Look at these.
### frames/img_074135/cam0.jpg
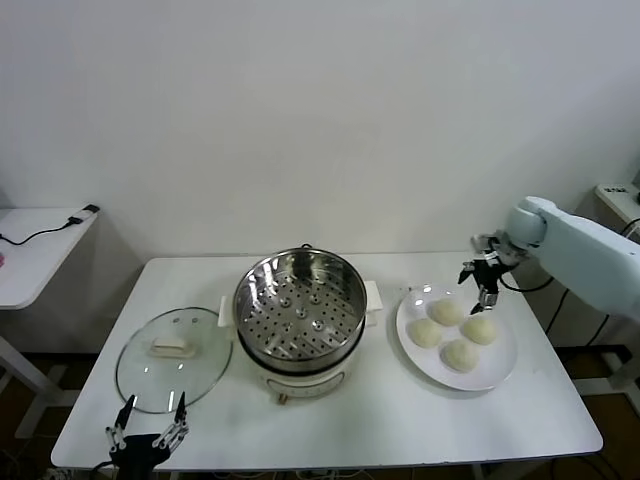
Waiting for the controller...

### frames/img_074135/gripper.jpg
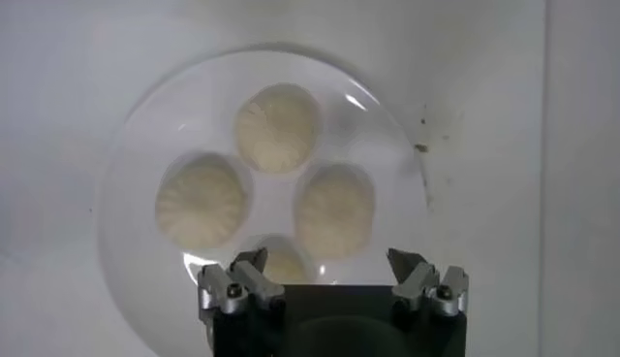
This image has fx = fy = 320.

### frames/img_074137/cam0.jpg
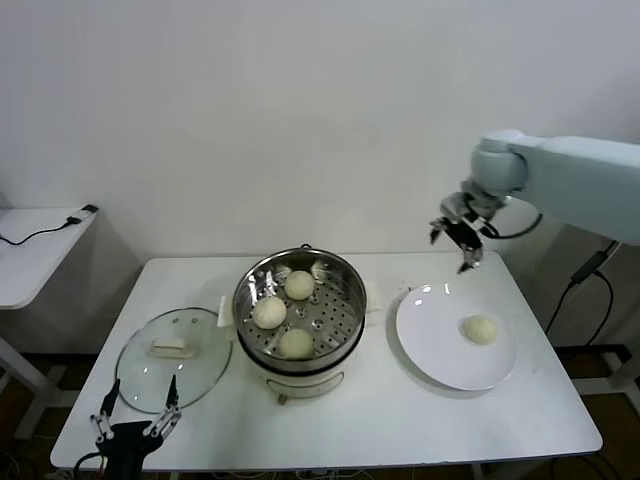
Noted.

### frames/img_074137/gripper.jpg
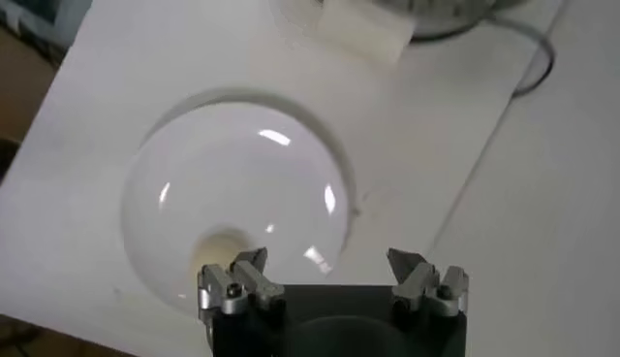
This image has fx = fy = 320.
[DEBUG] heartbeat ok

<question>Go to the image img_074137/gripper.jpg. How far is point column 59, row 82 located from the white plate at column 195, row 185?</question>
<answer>204 millimeters.</answer>
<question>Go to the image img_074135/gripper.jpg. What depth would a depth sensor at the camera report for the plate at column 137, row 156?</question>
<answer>288 millimeters.</answer>
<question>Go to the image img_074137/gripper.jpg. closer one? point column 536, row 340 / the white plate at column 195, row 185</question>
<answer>The white plate at column 195, row 185.</answer>
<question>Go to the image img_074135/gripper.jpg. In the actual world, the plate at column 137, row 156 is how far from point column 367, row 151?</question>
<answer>215 millimeters.</answer>
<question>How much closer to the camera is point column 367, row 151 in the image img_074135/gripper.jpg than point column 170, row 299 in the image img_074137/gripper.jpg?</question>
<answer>116 millimeters.</answer>
